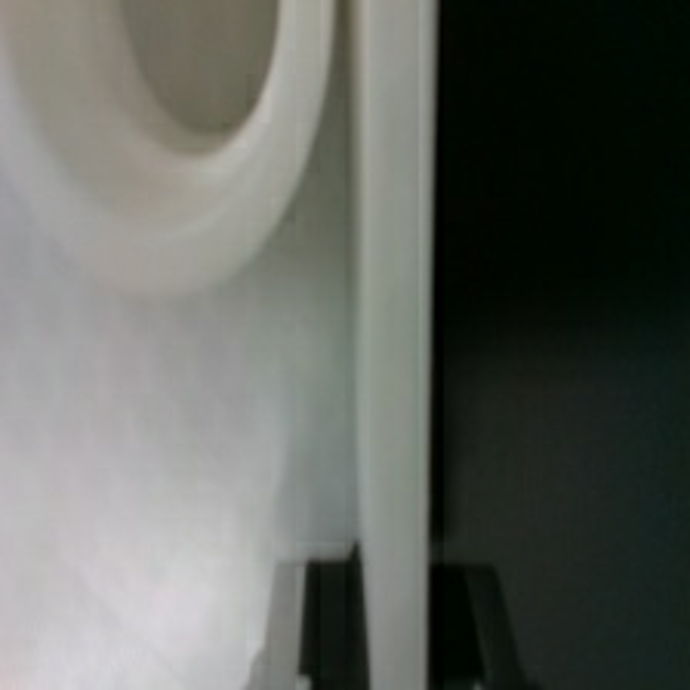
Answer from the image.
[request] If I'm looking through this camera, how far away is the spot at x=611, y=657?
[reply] The camera is 121 mm from the spot at x=611, y=657.
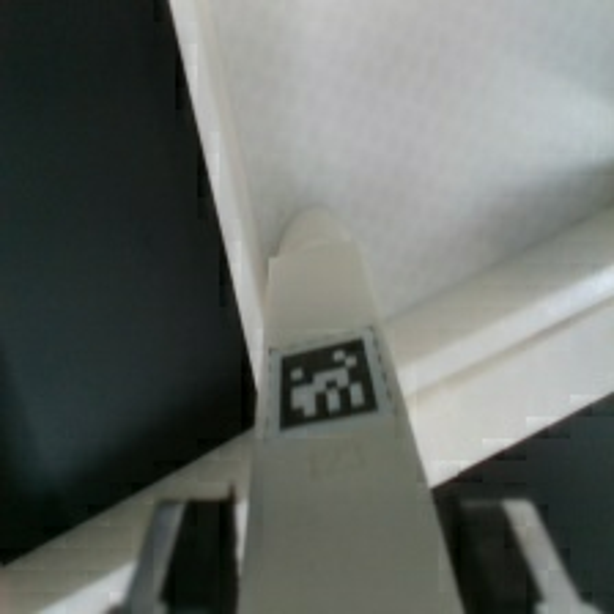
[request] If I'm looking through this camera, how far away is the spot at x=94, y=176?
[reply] The camera is 165 mm from the spot at x=94, y=176.
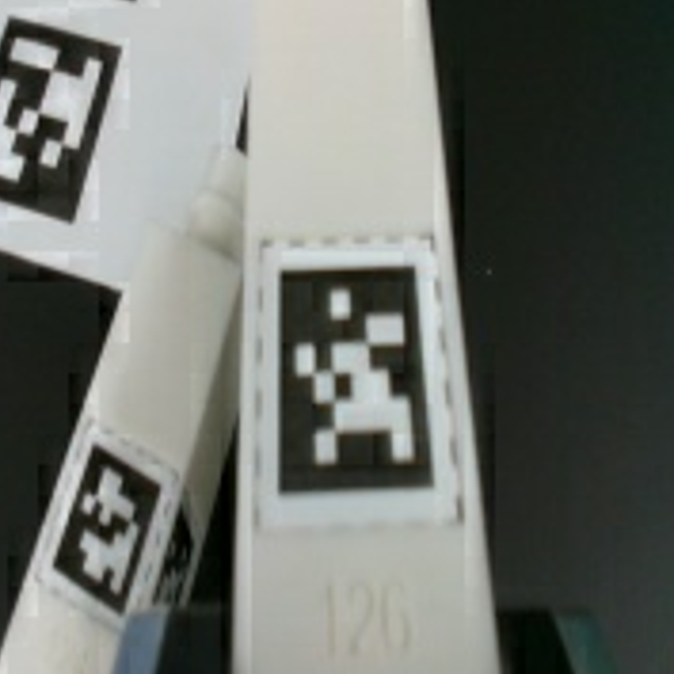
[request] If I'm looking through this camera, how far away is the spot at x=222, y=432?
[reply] The camera is 180 mm from the spot at x=222, y=432.
